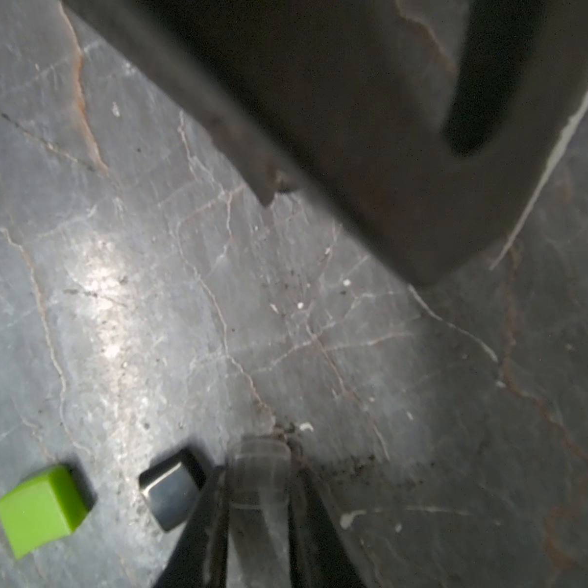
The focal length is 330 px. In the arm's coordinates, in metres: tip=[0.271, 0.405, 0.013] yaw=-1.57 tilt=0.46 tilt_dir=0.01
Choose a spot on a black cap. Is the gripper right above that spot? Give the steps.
Black cap: at (171, 491)
Spot straight below the gripper: (267, 479)
Error right in the image ~ -0.027 m
Error up in the image ~ -0.002 m
Image right, in the arm's axes = (cos(yaw), sin(yaw)) = (cos(-1.57), sin(-1.57)) = (0.001, -1.000)
Image up, in the arm's axes = (-sin(yaw), cos(yaw)) = (1.000, 0.001)
Move = error right * image right + error up * image up = -0.027 * (0.001, -1.000) + (-0.002) * (1.000, 0.001) = (-0.002, 0.027) m
Target = tip + move = (0.271, 0.405) + (-0.002, 0.027) = (0.269, 0.432) m
Length of the move = sqrt((-0.002)**2 + 0.027**2) = 0.027 m
Lined up (within 0.02 m)? 0.027 >= 0.02, so no
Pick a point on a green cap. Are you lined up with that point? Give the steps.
Green cap: at (39, 508)
Spot straight below the gripper: (267, 479)
Error right in the image ~ -0.064 m
Error up in the image ~ -0.005 m
Image right, in the arm's axes = (cos(yaw), sin(yaw)) = (cos(-1.57), sin(-1.57)) = (0.001, -1.000)
Image up, in the arm's axes = (-sin(yaw), cos(yaw)) = (1.000, 0.001)
Move = error right * image right + error up * image up = -0.064 * (0.001, -1.000) + (-0.005) * (1.000, 0.001) = (-0.005, 0.064) m
Target = tip + move = (0.271, 0.405) + (-0.005, 0.064) = (0.266, 0.469) m
Length of the move = sqrt((-0.005)**2 + 0.064**2) = 0.064 m
Lined up (within 0.02 m)? 0.064 >= 0.02, so no
